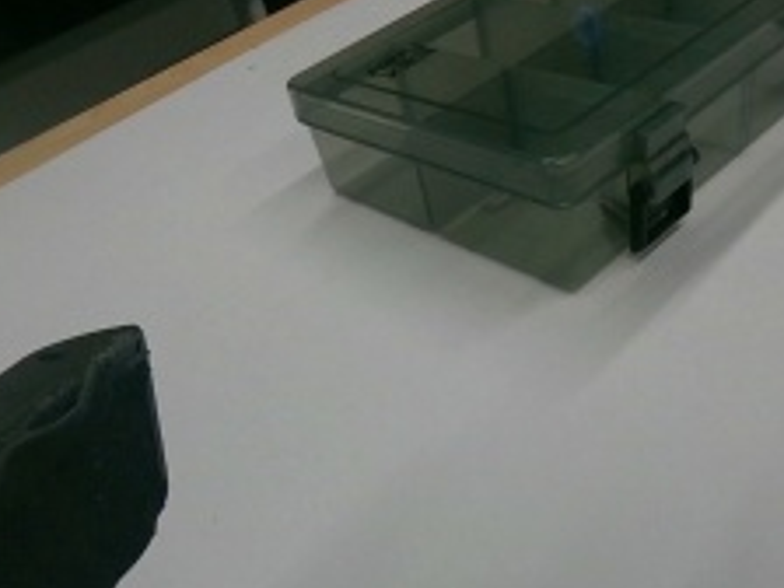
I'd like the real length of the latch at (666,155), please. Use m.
I'd put the latch at (666,155) at 0.041 m.
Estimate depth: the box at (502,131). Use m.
Maybe 0.226 m.
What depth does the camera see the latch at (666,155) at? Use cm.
The camera is 22.4 cm from the latch at (666,155).
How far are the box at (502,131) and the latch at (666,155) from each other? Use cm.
Somewhere around 4.9 cm.
